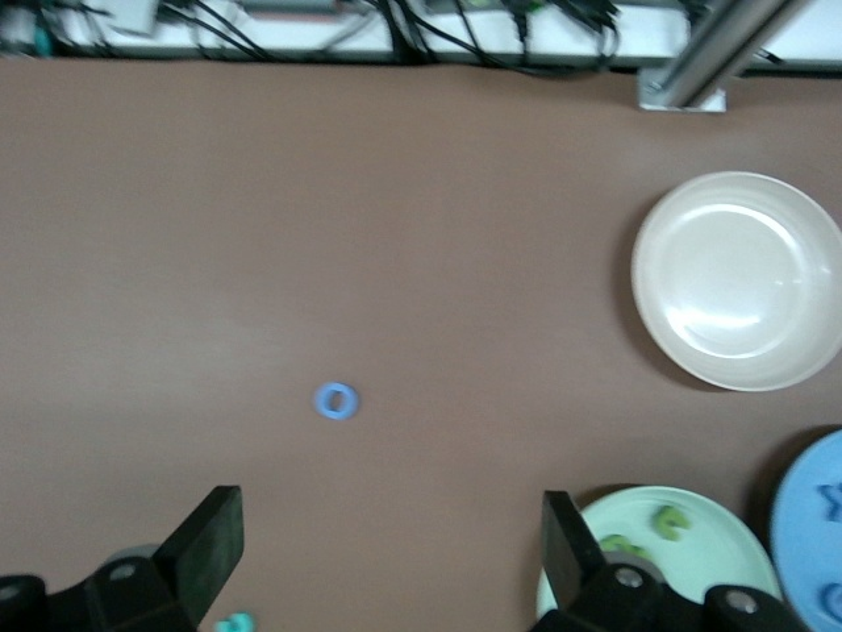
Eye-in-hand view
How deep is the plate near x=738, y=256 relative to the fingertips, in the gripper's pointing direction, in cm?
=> I'd say 31.8 cm.
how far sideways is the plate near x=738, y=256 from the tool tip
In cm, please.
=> Just about 30.2 cm to the right.
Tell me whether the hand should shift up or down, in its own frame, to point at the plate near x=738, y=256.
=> The gripper should go up.
